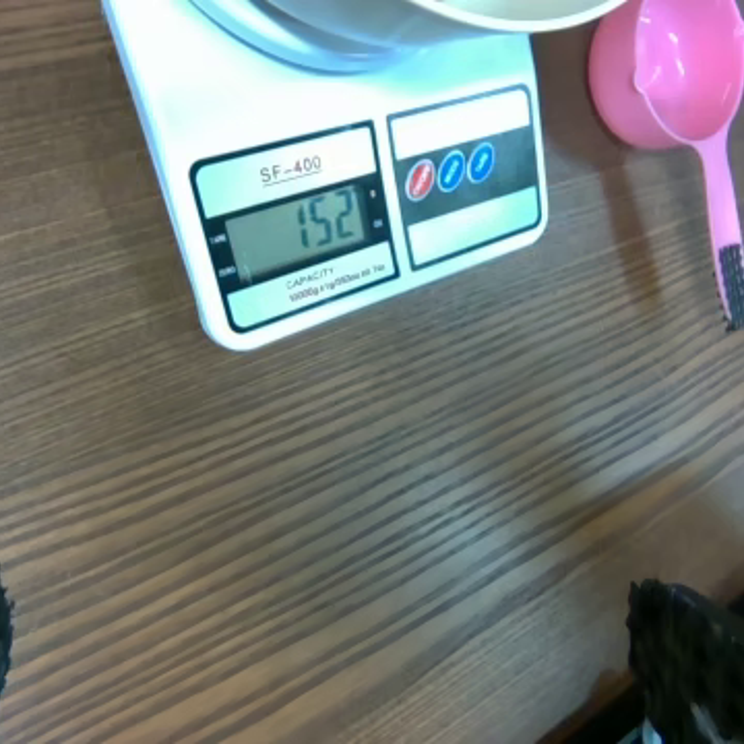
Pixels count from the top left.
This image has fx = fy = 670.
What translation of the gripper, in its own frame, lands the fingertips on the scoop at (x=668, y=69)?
right: 15.1 centimetres, up: 6.4 centimetres, forward: 26.4 centimetres
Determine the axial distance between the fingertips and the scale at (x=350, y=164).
approx. 16.0 centimetres
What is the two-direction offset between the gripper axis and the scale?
right: 0.5 centimetres, up: 3.7 centimetres
